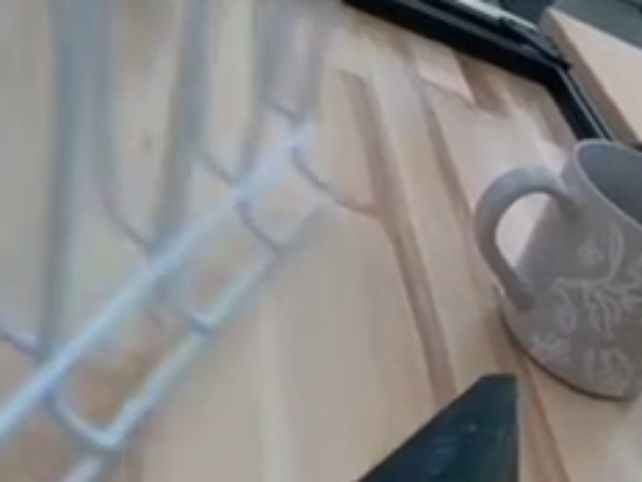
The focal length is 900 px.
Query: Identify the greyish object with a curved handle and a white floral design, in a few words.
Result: A mug
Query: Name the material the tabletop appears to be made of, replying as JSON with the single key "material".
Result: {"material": "wood"}
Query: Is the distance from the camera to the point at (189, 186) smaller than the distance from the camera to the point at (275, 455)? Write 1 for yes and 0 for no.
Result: 0
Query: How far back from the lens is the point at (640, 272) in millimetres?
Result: 376 millimeters
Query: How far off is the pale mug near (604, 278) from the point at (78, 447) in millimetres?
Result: 223 millimeters
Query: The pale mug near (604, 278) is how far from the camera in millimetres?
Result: 386 millimeters
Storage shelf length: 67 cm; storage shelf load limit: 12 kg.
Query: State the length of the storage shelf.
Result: The storage shelf is 67 cm long.
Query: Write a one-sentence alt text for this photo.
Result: A wrist-camera view of a wooden surface with a blurry wire rack on the left and a patterned mug on the right.
